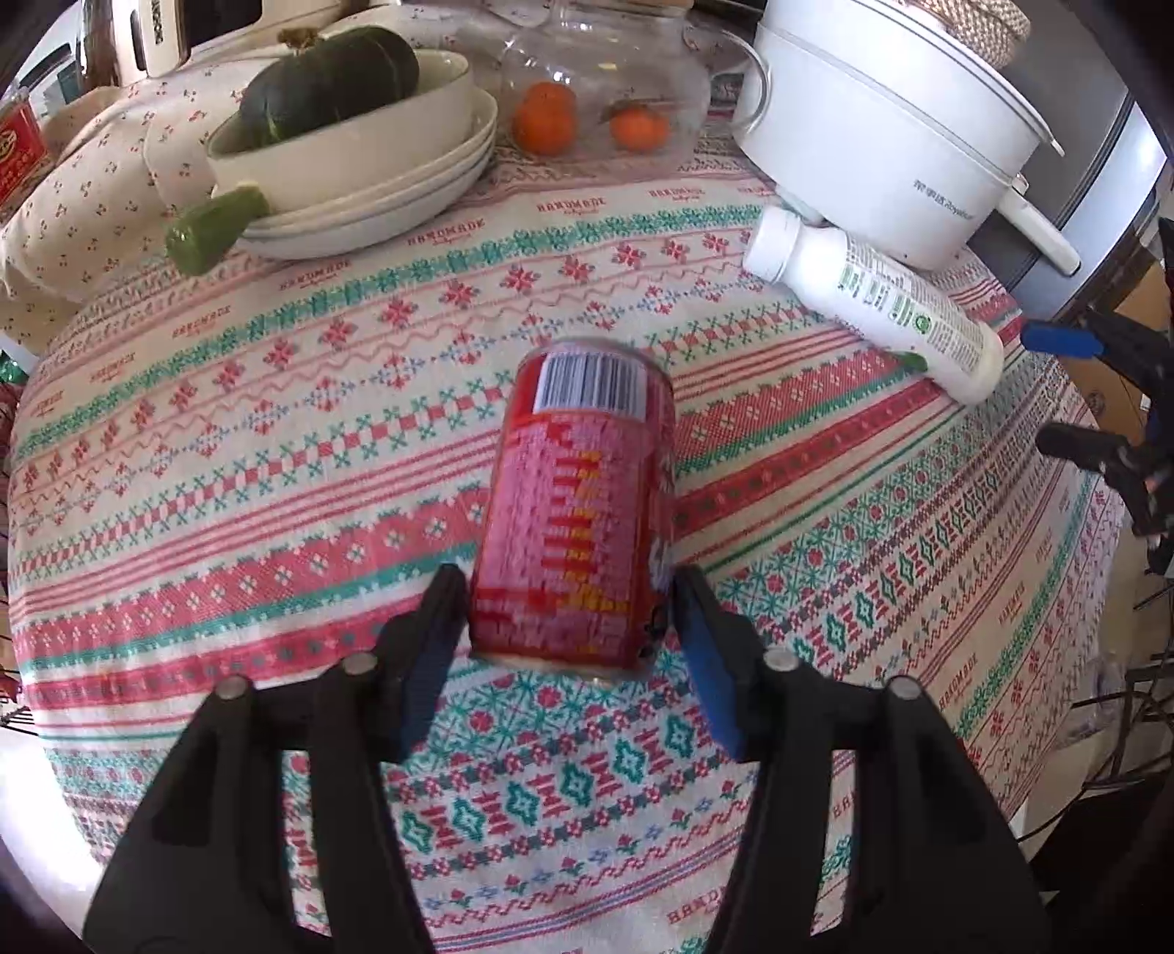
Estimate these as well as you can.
distance from camera to the striped patterned cloth	14.9 cm
the red drink can at 572,571 span across	4.7 cm
the white bottle depth value	19.6 cm
spatial distance the red drink can at 572,571 to the striped patterned cloth at 250,459	14.1 cm
